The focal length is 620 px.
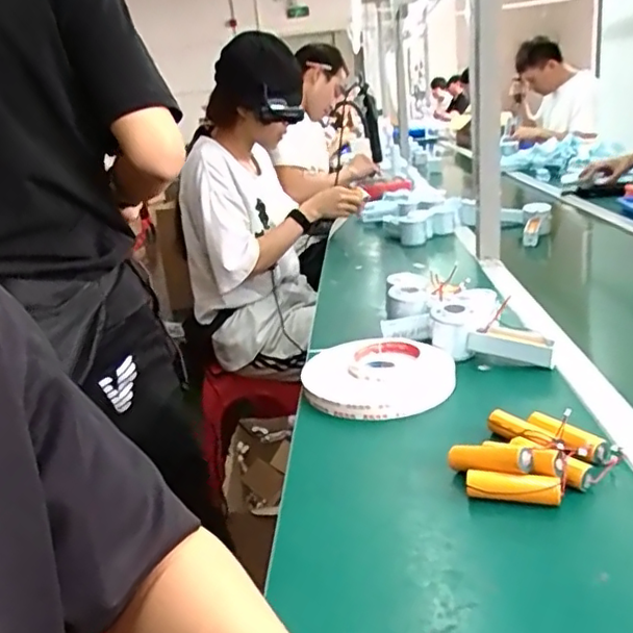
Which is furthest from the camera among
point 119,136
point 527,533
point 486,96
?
point 486,96

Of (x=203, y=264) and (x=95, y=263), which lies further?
(x=203, y=264)

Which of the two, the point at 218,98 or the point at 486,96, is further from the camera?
the point at 218,98

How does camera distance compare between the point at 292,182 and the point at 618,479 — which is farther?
the point at 292,182

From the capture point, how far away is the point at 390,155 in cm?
272.6

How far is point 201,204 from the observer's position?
4.574ft

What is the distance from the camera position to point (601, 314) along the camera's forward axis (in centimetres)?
171.6

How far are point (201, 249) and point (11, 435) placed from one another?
1.25 meters

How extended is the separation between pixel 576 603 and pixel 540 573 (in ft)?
0.11

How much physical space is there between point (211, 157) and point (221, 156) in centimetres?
5.2

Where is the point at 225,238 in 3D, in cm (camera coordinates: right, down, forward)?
(-20.1, -17.1, 137.1)

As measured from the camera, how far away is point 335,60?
2281 mm

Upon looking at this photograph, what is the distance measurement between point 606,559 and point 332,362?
38.6 cm

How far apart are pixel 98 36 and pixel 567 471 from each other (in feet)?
2.14

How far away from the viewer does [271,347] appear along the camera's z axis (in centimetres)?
153.5

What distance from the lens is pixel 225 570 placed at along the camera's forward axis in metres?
0.36

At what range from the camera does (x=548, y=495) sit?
0.48 m

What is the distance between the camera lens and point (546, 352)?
716mm

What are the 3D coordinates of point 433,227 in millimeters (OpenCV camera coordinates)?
(279, -212, 1479)

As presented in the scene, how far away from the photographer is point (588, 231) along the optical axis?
1.73 m

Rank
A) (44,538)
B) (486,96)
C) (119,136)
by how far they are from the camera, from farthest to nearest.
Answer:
(486,96) → (119,136) → (44,538)

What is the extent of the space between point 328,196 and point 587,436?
3.475ft

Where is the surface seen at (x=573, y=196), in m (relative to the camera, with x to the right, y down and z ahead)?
(0.752, -0.352, 1.821)
